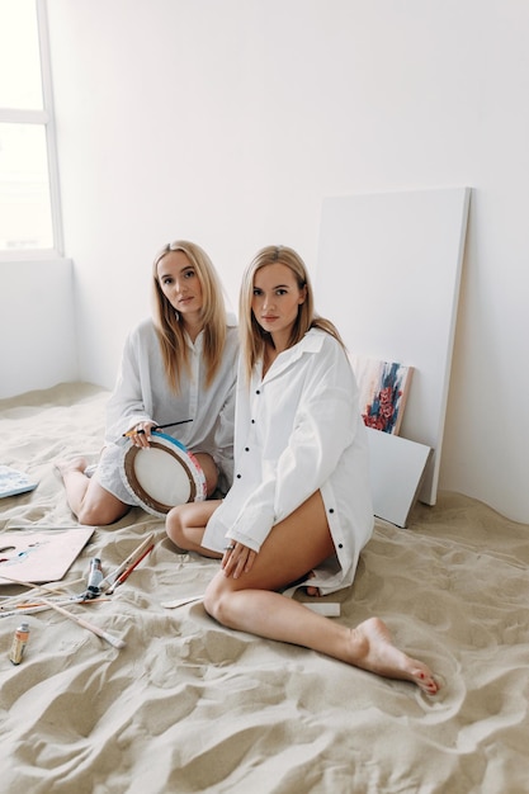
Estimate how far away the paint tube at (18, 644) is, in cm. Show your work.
Edges: (24, 623), (14, 665)
Physical size ~ 11.2 cm
Size in pixels = sqrt((24 - 14)**2 + (665 - 623)**2) = 43 px
Focal length ~ 700 px
Distance = focal length * physical size / size in pixels = 700 * 11.2 / 43 = 182.3 cm
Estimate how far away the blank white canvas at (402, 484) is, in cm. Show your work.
Edges: (399, 436), (399, 527)
Physical size ~ 34.5 cm
Size in pixels = 527 - 436 = 91 px
Distance = focal length * physical size / size in pixels = 700 * 34.5 / 91 = 265.4 cm
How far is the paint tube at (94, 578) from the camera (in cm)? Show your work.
Edges: (98, 558), (92, 599)
Physical size ~ 12.4 cm
Size in pixels = sqrt((98 - 92)**2 + (599 - 558)**2) = 41 px
Distance = focal length * physical size / size in pixels = 700 * 12.4 / 41 = 211.7 cm
